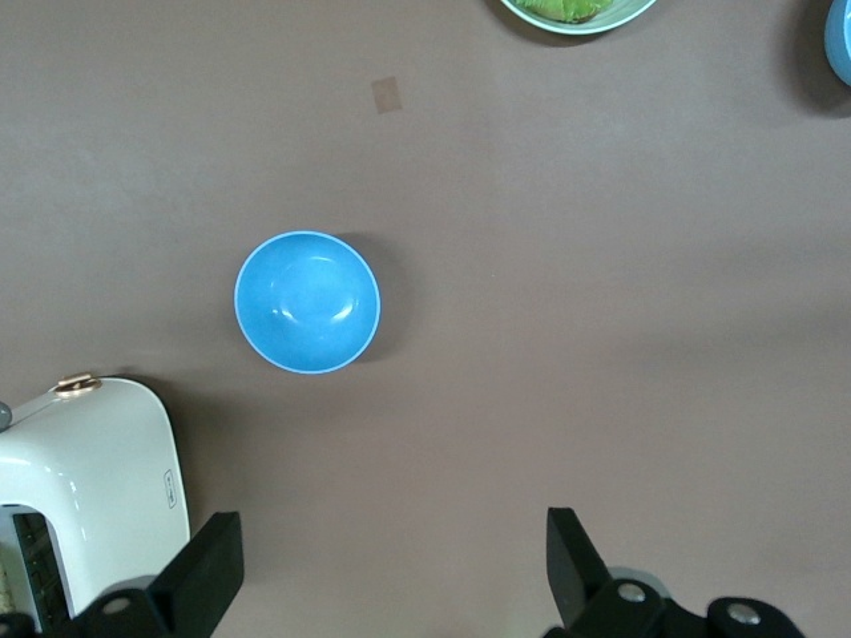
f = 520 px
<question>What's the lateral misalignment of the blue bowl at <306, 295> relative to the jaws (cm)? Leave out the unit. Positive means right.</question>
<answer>-11.3</answer>
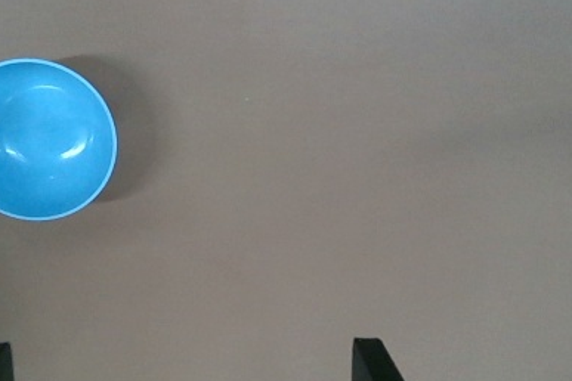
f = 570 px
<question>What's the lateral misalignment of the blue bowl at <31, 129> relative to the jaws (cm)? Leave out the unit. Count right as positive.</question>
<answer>-15.5</answer>
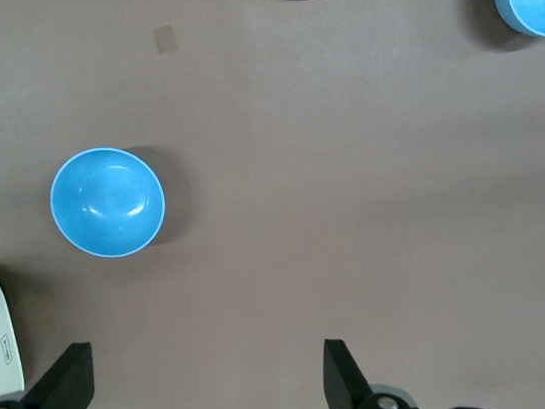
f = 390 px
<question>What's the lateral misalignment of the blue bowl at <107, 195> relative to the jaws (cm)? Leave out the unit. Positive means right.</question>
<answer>-15.4</answer>
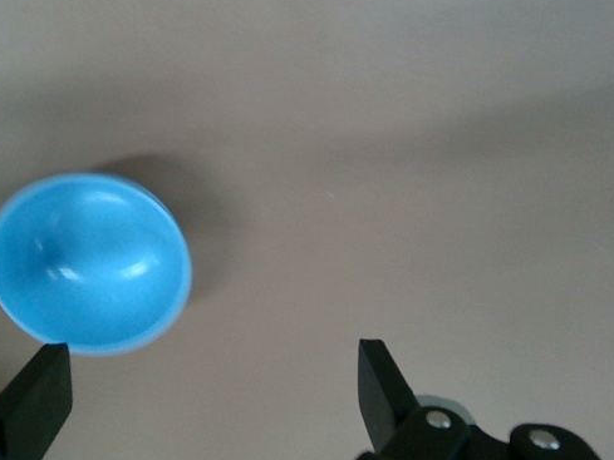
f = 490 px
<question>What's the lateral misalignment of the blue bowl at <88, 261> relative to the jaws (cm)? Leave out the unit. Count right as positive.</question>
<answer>-11.1</answer>
